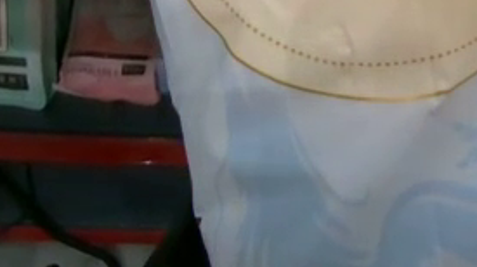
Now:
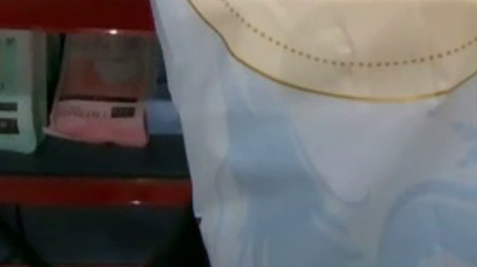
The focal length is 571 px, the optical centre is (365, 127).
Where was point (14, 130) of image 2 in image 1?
[24, 86]
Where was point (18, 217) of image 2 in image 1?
[29, 178]
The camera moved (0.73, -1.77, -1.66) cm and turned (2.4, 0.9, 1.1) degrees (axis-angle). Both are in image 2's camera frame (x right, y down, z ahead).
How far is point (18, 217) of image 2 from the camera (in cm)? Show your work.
In image 1: (29, 178)
Lens distortion: small
With the camera's turn undone = (29, 178) rotated by (-2.4, -0.9, -1.1) degrees = (16, 209)
Parallax in y = 209 - 217 = -8 px, too small to triangulate
Depth by eye ~ 101.8 cm
